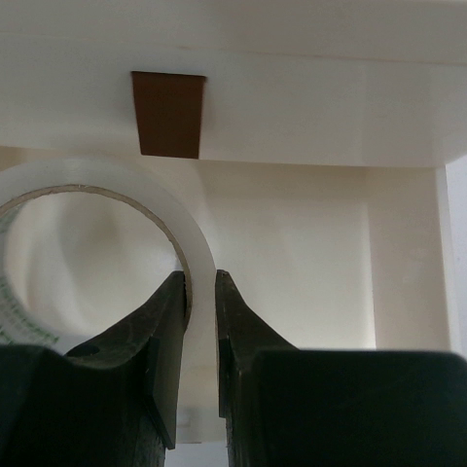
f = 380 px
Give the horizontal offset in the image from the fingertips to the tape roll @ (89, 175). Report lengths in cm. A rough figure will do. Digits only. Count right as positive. -3
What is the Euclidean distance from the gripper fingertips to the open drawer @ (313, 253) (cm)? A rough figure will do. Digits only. 10
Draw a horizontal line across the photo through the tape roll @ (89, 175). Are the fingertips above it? no
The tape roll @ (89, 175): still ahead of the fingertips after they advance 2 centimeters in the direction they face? no
